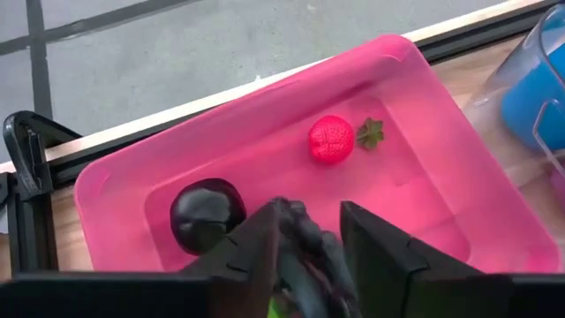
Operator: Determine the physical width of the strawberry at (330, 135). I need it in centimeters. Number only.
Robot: 3.6
